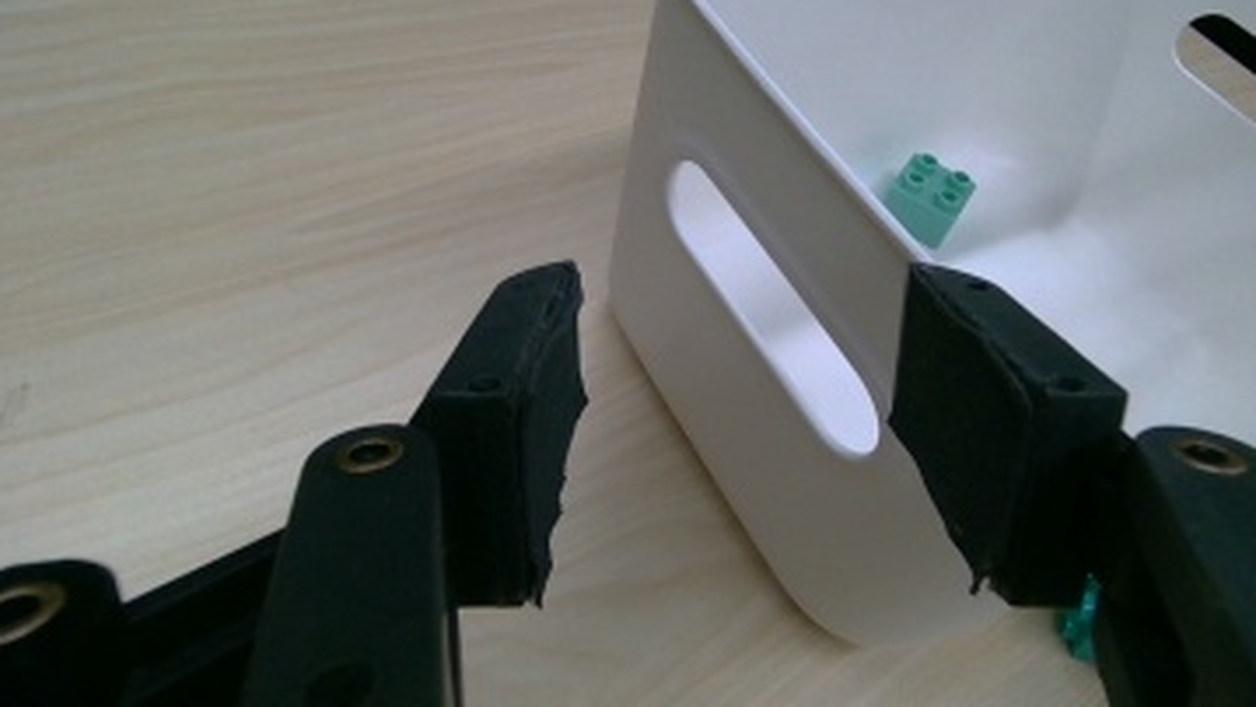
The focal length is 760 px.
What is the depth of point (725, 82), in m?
0.164
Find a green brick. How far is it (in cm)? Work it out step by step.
Position in the image: (932, 194)
Edge pixels: (896, 179), (956, 216)
Size in pixels = √((956 − 896)² + (216 − 179)²) = 70 px
True size ≈ 3.0 cm
Depth = focal length × true size / size in pixels = 760 × 3.0 / 70 = 32.6 cm
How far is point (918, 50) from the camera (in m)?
0.306
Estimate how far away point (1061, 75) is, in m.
0.341
